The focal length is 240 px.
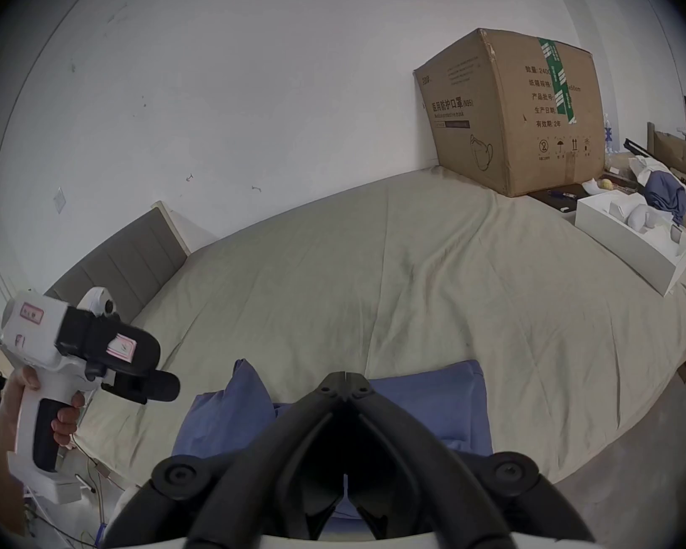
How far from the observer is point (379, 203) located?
2.622ft

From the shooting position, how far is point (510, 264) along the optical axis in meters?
0.356

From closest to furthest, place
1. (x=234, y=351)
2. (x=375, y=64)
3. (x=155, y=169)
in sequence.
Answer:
1. (x=234, y=351)
2. (x=375, y=64)
3. (x=155, y=169)

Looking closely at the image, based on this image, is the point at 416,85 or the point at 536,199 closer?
the point at 536,199

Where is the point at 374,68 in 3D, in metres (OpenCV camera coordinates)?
(0.144, -0.946, 0.825)

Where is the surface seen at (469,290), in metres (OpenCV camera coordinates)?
(0.200, 0.026, 0.345)

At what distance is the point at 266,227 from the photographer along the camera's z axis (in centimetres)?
104.6

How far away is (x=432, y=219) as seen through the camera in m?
0.578

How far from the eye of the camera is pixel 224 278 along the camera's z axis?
2.342 feet

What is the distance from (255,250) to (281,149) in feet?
1.819

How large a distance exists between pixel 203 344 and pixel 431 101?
3.959ft

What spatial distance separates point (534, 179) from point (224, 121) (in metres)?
1.303

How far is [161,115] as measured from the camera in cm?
84.2

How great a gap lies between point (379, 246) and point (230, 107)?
1.031 m

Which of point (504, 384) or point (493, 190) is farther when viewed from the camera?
point (493, 190)

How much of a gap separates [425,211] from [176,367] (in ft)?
2.445

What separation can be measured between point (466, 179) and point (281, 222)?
778 mm

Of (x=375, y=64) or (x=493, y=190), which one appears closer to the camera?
(x=493, y=190)

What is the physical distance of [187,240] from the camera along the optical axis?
1255 mm

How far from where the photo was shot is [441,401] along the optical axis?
0.199 meters

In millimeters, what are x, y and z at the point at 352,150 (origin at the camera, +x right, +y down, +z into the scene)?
(45, -594, 1046)

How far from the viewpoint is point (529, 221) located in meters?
0.436

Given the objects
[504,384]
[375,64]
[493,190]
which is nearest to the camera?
[504,384]
